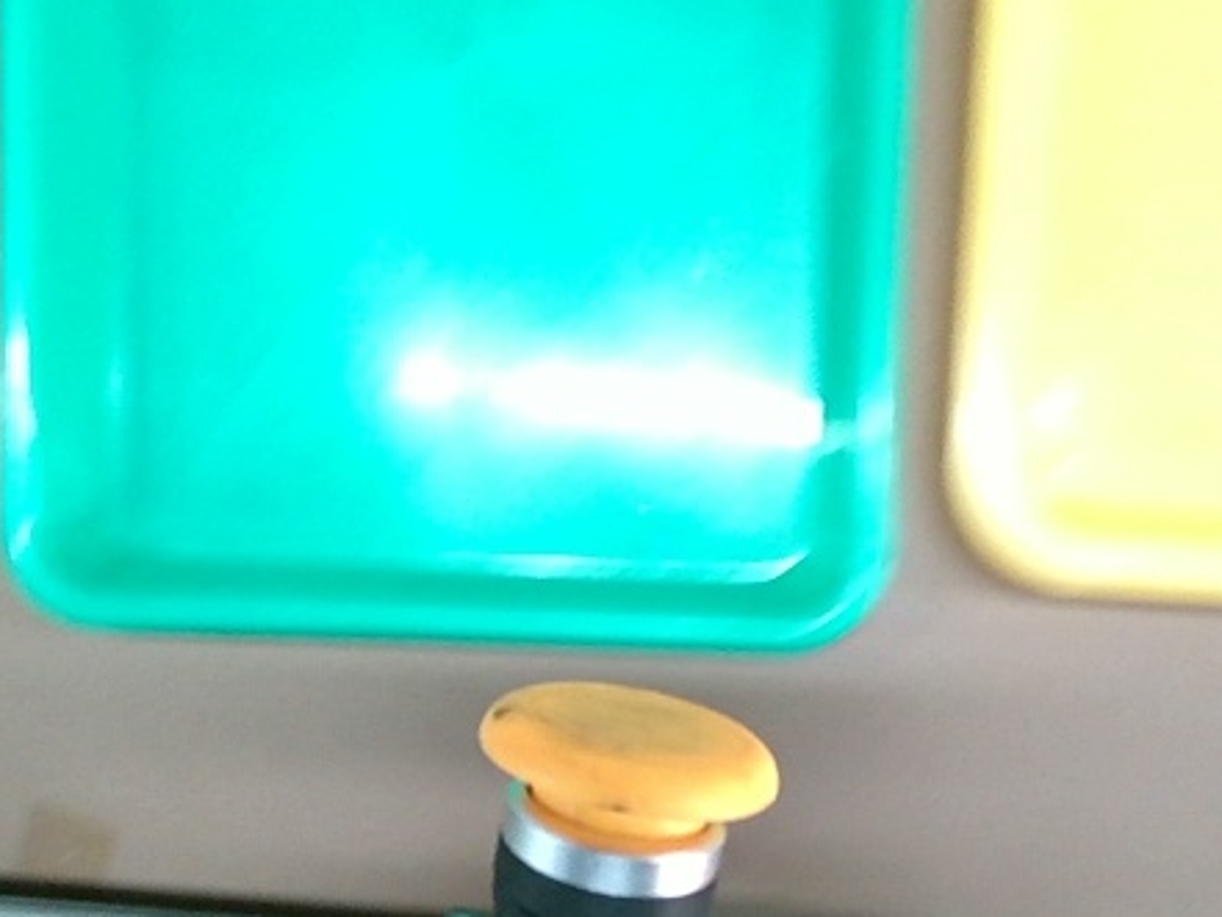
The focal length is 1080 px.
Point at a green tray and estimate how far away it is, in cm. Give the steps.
Position in the image: (455, 281)
Edges: (4, 299), (896, 299)
Span in pixels = 896 - 4 = 892 px
Real span: about 24.8 cm
Distance from the camera = focal length * real span / span in pixels = 1080 * 24.8 / 892 = 30.0 cm
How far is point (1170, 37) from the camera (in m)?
0.306
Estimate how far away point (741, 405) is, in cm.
31.4
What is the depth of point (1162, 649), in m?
0.318
